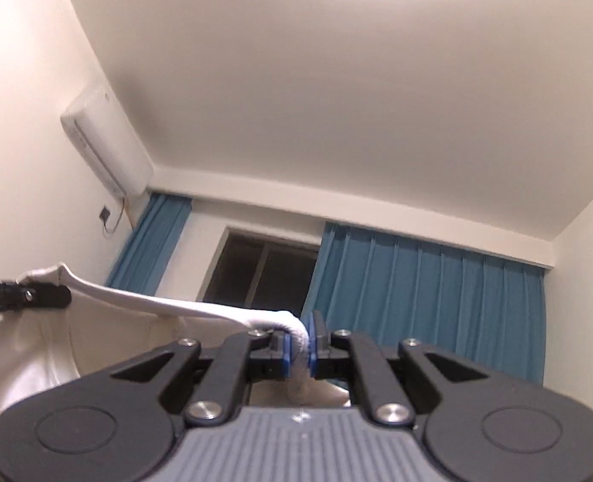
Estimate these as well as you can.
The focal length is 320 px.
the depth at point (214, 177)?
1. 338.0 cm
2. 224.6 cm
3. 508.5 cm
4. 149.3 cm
2.
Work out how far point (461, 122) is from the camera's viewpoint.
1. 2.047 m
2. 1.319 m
2.
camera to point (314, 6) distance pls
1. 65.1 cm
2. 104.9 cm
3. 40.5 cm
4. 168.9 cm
2.
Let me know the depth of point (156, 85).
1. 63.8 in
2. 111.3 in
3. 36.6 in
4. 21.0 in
1.
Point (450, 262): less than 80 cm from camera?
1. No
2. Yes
1.
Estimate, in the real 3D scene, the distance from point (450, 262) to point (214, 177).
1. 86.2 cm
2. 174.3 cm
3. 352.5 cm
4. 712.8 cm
2.
